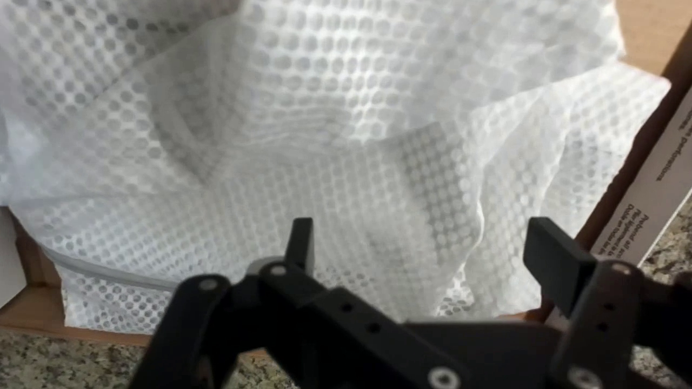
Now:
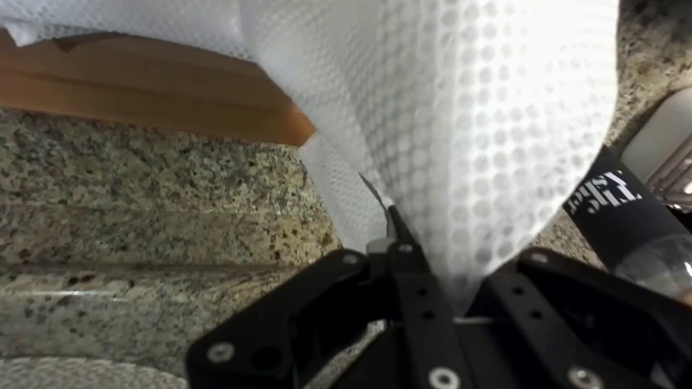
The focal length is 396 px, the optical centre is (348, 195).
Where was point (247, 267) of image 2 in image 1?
out of view
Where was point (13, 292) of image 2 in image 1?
out of view
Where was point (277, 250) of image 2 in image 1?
out of view
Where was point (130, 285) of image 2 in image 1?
out of view
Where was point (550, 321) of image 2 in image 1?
on the gripper
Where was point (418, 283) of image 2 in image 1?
on the gripper
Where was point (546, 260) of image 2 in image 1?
on the gripper
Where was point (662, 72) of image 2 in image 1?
out of view
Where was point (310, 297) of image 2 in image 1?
on the gripper
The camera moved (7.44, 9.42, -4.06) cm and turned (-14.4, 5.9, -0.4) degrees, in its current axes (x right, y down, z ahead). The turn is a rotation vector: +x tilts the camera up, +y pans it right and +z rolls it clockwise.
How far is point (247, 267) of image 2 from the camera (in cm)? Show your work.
Same point in image 1: out of view, so can't triangulate
Depth ~ 41.7 cm
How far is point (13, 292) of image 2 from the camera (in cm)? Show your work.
Same point in image 1: out of view, so can't triangulate
Depth ~ 34.5 cm
